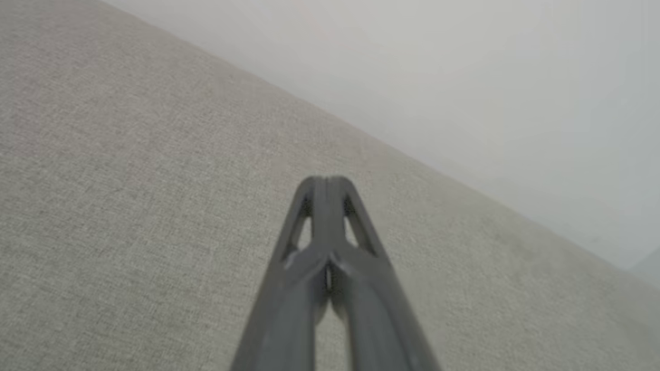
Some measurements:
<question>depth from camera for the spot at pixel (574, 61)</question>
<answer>About 22.9 inches.</answer>
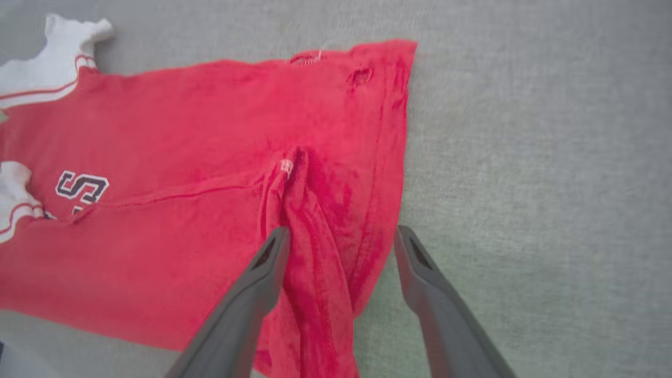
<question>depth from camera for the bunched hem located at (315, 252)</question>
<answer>About 5.4 inches.</answer>
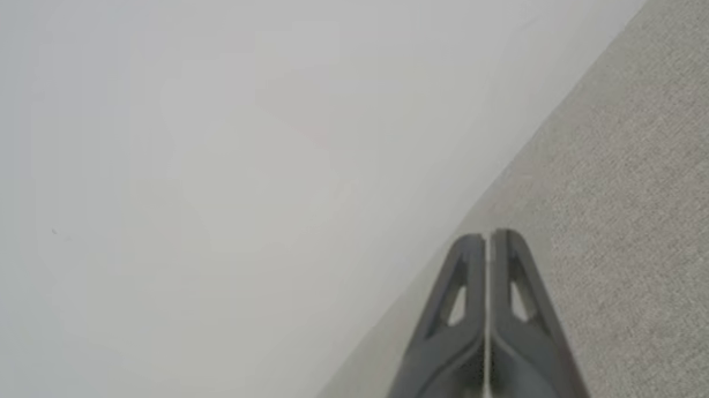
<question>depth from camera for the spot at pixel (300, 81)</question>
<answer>About 24.1 inches.</answer>
